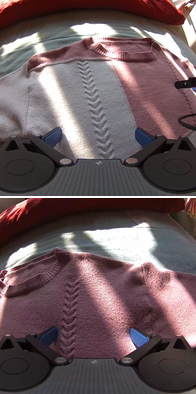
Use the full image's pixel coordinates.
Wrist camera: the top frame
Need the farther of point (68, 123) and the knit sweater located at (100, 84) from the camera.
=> the knit sweater located at (100, 84)
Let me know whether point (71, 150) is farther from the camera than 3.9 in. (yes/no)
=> yes
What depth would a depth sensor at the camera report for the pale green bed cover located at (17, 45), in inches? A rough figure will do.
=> 9 in
